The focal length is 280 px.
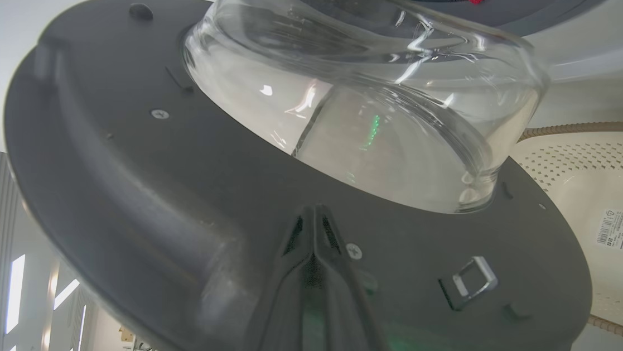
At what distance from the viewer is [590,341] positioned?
368 mm

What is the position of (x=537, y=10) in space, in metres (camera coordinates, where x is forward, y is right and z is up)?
(0.251, 0.216, 0.157)

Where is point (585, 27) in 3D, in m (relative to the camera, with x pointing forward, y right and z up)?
(0.236, 0.248, 0.133)

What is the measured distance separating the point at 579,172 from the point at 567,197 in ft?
0.142

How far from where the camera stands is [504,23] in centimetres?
27.6

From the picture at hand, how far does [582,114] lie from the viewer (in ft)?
1.142

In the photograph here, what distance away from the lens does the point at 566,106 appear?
35.9 cm

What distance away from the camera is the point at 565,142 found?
38.9cm

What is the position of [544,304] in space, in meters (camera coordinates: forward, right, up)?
(0.143, 0.122, -0.068)

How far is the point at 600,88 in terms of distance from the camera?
0.971 feet

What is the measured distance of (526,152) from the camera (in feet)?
1.419

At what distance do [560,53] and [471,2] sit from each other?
0.353ft

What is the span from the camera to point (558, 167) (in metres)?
0.434

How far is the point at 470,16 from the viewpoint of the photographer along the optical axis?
0.306m
